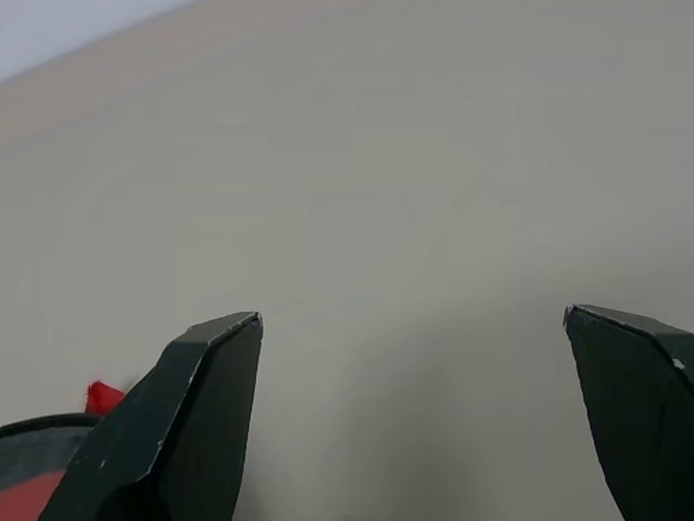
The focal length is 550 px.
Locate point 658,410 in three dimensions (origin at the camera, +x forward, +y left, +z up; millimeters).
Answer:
(71, -41, -20)

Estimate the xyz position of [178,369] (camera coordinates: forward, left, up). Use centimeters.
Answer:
(7.0, 2.2, -1.4)

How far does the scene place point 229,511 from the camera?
78mm

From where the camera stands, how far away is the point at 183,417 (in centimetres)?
6.4

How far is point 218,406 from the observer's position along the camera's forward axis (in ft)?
0.242

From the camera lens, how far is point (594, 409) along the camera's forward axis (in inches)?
3.51

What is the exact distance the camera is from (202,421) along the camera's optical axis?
2.69 inches

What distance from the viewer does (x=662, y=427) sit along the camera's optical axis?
70 millimetres

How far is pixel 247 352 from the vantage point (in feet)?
0.297

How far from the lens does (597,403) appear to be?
0.291 feet

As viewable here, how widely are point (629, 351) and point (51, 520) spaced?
3.00 inches

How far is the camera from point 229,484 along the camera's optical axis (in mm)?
78

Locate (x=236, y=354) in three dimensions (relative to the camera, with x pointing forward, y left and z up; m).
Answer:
(0.084, 0.017, -0.014)
